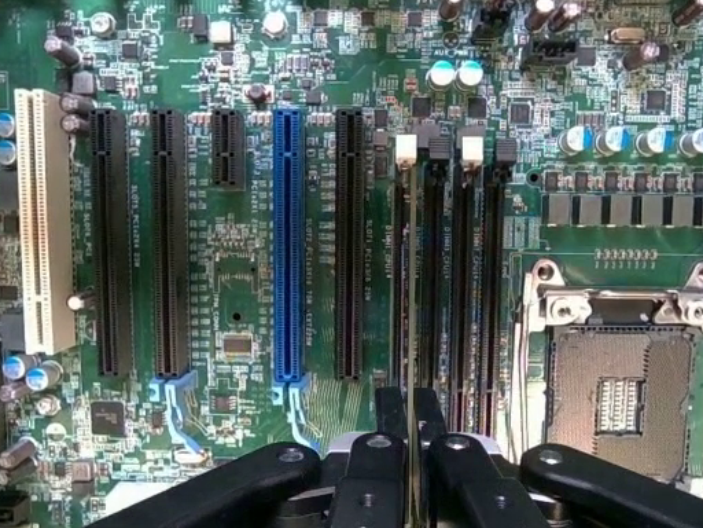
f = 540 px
camera range to the ram at (409, 351) (cm)	18.4
the motherboard at (240, 268) depth (from camera) (cm)	19.0
depth of the point at (398, 465) (cm)	10.4
measured depth of the point at (632, 261) (cm)	18.4
